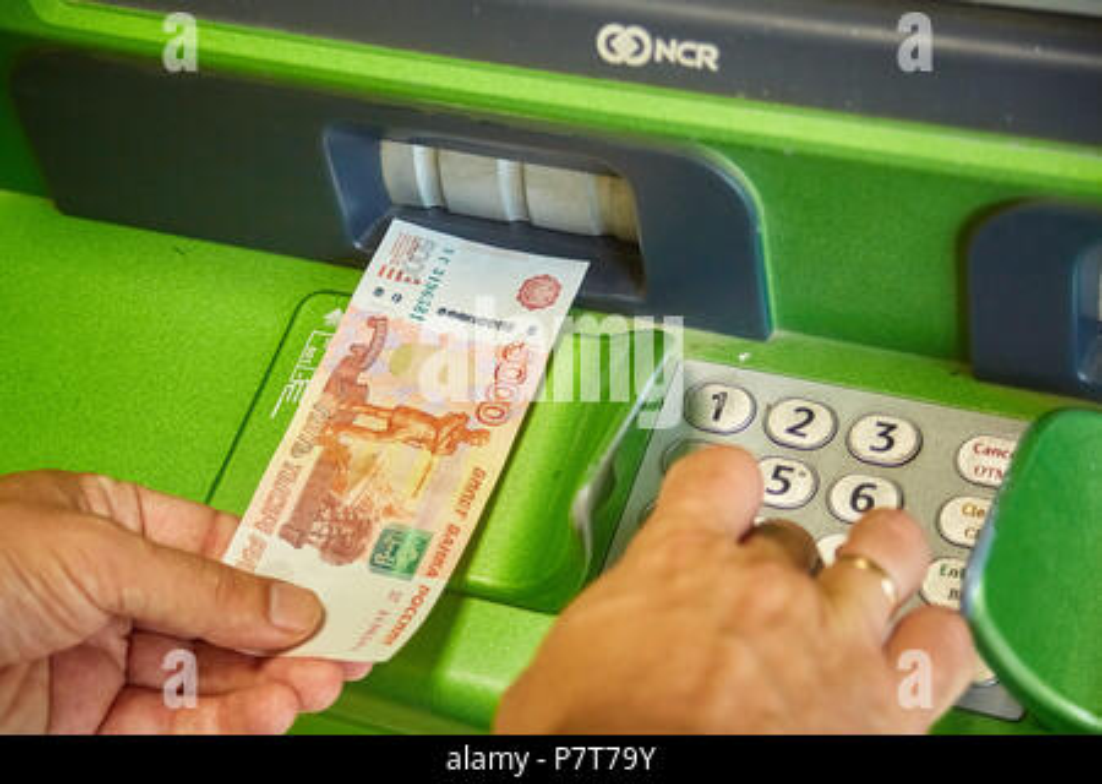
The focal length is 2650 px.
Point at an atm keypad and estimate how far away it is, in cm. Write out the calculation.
Pixel: (846, 466)
Edge pixels: (664, 403), (983, 520)
Apparent span = sqrt((983 - 664)^2 + (520 - 403)^2) = 340 px
Actual span ≈ 10.8 cm
Depth = focal length * actual span / apparent span = 2650 * 10.8 / 340 = 84.2 cm
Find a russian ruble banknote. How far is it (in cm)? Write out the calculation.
Pixel: (405, 432)
Edge pixels: (297, 652), (493, 251)
Apparent span = sqrt((493 - 297)^2 + (652 - 251)^2) = 446 px
Actual span ≈ 15.0 cm
Depth = focal length * actual span / apparent span = 2650 * 15.0 / 446 = 89.1 cm
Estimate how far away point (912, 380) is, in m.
0.86
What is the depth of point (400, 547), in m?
0.86
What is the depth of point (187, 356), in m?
0.92
